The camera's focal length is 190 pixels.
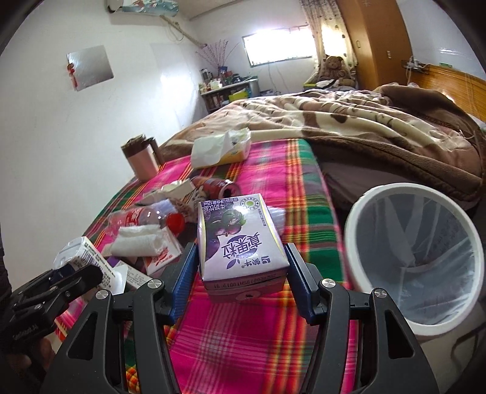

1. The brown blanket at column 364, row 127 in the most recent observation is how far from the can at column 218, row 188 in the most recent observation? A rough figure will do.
583 mm
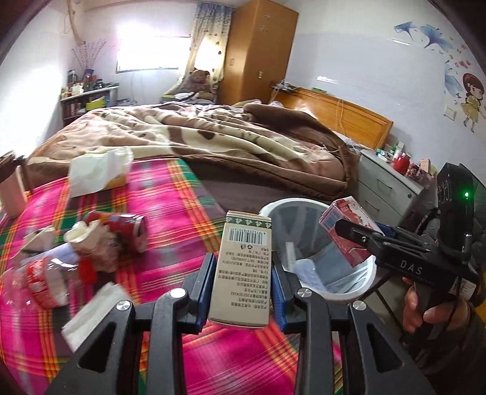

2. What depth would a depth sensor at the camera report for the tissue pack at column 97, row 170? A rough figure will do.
275 mm
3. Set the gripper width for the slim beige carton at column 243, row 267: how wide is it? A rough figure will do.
29 mm
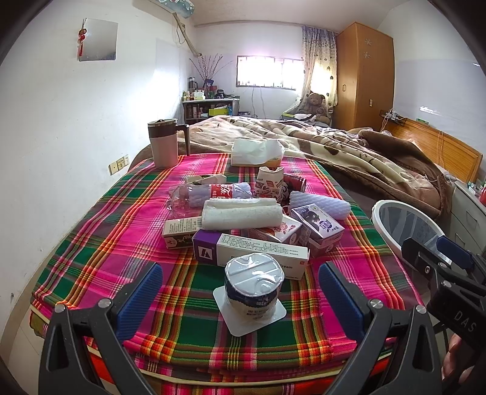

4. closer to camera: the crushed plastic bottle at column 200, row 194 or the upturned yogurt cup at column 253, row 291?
The upturned yogurt cup
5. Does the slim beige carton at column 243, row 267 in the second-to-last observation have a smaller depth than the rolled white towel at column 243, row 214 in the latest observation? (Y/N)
Y
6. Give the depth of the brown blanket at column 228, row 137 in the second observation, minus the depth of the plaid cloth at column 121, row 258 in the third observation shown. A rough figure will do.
487 mm
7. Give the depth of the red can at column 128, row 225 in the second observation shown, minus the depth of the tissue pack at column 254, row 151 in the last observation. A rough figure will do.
-275 mm
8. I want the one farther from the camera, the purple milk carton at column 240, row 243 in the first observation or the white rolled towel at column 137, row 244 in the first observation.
The white rolled towel
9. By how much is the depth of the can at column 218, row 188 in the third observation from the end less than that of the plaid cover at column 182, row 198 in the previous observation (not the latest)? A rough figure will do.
62 mm
